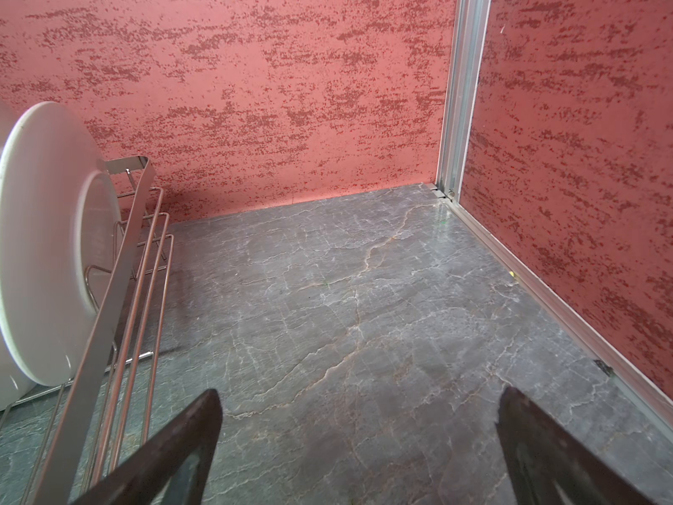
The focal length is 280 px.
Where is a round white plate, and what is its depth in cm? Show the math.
Pixel: (55, 214)
Endpoints: (29, 377), (70, 112)
Size in pixels = √((70 − 29)² + (377 − 112)²) = 268 px
Physical size ≈ 15.2 cm
Distance from the camera = focal length × physical size / size in pixels = 280 × 15.2 / 268 = 15.9 cm
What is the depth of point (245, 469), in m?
0.178
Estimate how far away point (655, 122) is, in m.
0.222
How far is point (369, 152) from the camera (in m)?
0.470
